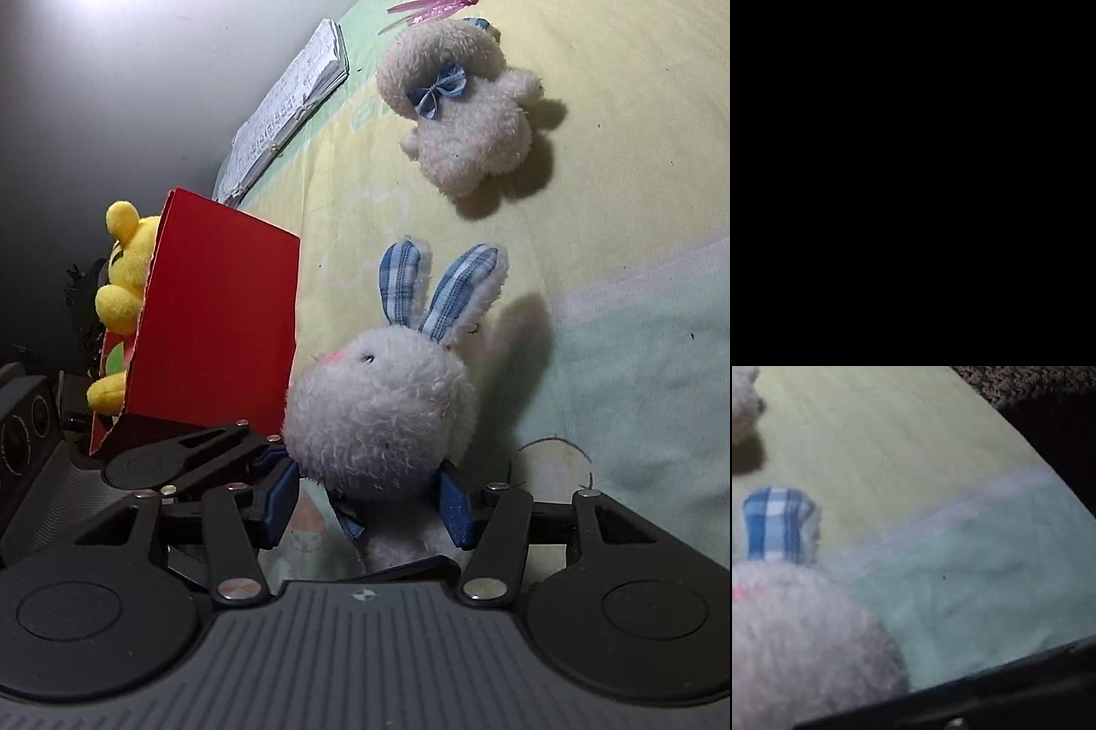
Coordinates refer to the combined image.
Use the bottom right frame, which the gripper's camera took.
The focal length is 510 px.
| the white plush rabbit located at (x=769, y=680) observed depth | 11.0 cm |
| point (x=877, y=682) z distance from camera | 12.1 cm |
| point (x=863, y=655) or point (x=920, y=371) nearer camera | point (x=863, y=655) |
